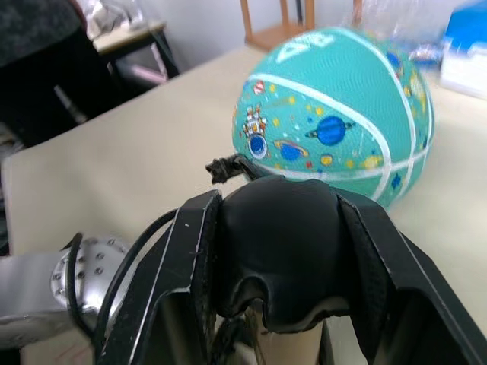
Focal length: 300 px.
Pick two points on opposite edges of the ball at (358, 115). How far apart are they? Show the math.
True span ~ 14.9 cm
Opposite edges: (246, 81), (431, 138)
Span in the image = sqrt((431 - 246)**2 + (138 - 81)**2) = 194 px
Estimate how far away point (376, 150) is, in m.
0.198
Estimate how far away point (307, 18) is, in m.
0.542
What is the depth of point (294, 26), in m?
0.716
